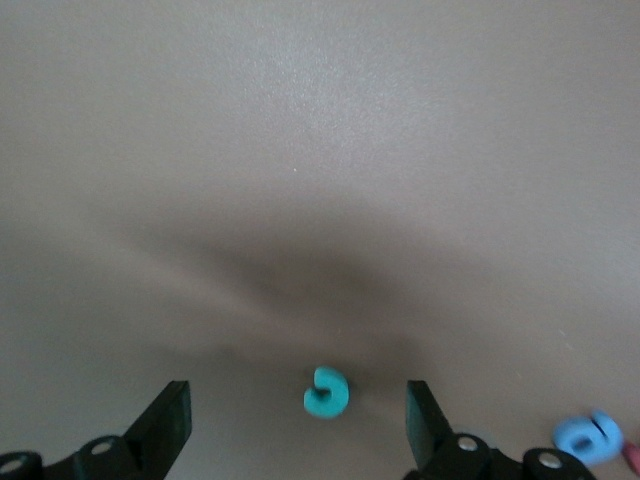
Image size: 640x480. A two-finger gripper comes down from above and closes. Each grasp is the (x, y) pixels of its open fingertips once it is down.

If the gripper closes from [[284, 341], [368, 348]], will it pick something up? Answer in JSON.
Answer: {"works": false, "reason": "misses"}

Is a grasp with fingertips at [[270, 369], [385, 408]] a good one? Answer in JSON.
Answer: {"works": true}

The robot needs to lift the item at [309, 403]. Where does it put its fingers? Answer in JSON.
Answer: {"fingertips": [[286, 391], [367, 391]]}

